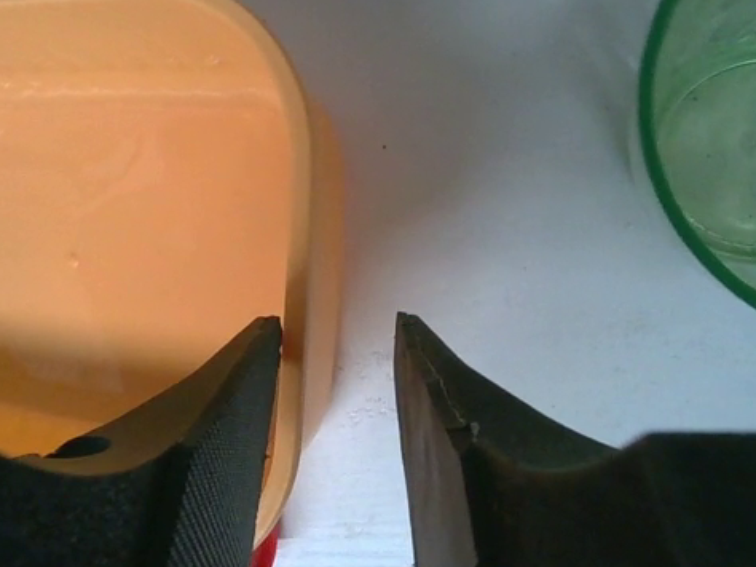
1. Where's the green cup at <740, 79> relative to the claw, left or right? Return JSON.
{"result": "right"}
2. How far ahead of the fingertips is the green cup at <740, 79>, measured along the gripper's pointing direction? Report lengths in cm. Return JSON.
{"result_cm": 6.8}
